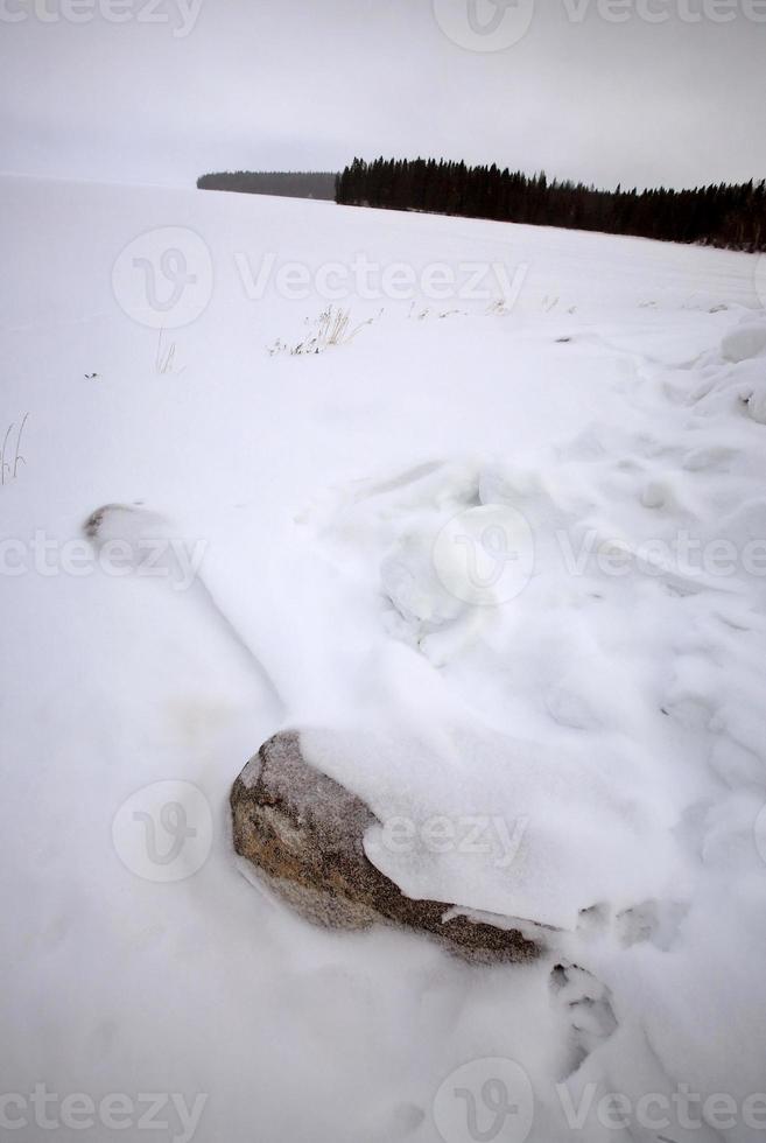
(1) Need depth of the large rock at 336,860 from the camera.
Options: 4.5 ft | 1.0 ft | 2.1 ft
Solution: 4.5 ft
